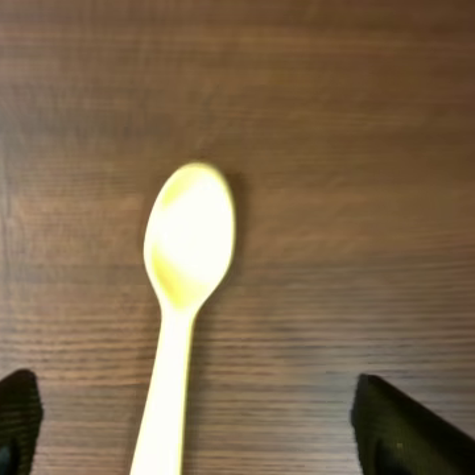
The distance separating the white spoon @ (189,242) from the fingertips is 8 centimetres.
